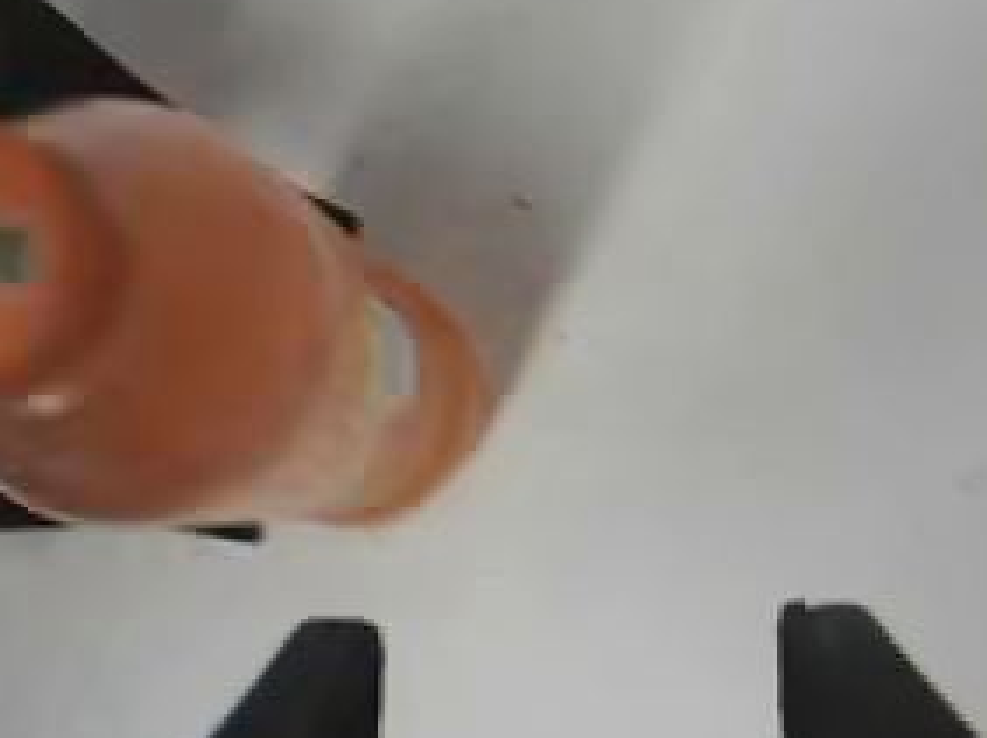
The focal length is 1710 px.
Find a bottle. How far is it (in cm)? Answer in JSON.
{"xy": [134, 327], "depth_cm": 19.9}
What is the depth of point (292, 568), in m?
0.419
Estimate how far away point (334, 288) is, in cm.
24.9
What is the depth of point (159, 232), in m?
0.206
